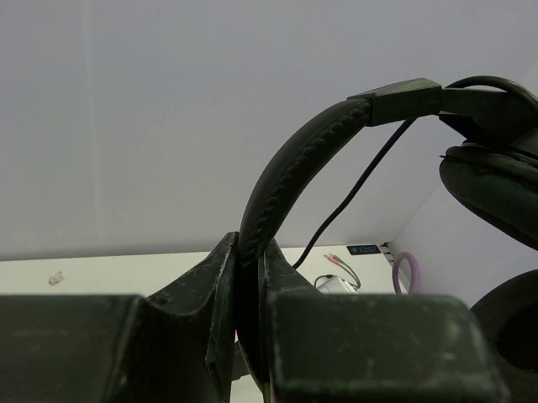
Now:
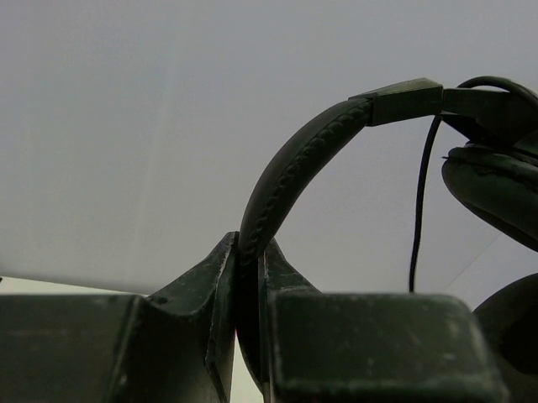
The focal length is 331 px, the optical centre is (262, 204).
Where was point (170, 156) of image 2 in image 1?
[110, 105]
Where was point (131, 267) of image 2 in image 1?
[102, 230]
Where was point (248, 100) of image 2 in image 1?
[184, 24]
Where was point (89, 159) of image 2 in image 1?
[18, 123]
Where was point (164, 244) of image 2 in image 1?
[130, 202]
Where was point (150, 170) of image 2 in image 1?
[92, 124]
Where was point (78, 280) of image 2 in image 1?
[51, 253]
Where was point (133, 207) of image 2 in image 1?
[85, 169]
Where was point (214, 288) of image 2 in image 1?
on the gripper
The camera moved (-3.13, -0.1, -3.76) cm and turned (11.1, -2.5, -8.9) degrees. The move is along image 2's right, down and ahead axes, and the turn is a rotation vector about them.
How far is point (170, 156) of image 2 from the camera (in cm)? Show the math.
In image 1: (110, 105)
Lens distortion: small
Without the rotation = (110, 105) rotated by (-11.1, 2.5, 8.9) degrees = (144, 153)
Parallax in x = 144 - 170 = -26 px
Pixels from centre = 144 - 262 = -118 px
Depth = (focal length · move right - pixels from centre · move ahead) / parallax = (331 · (-3.13) - (-118) · (-3.76)) / (-26) = (-1036.03 - 443.68) / (-26) = -1479.71 / (-26) = 56.9 cm
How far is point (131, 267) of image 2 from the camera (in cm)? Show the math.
In image 1: (102, 230)
Lens distortion: small
Without the rotation = (102, 230) rotated by (-11.1, 2.5, 8.9) degrees = (108, 270)
Parallax in x = 108 - 131 = -23 px
Pixels from centre = 108 - 262 = -154 px
Depth = (focal length · move right - pixels from centre · move ahead) / parallax = (331 · (-3.13) - (-154) · (-3.76)) / (-23) = (-1036.03 - 579.04) / (-23) = -1615.07 / (-23) = 70.2 cm
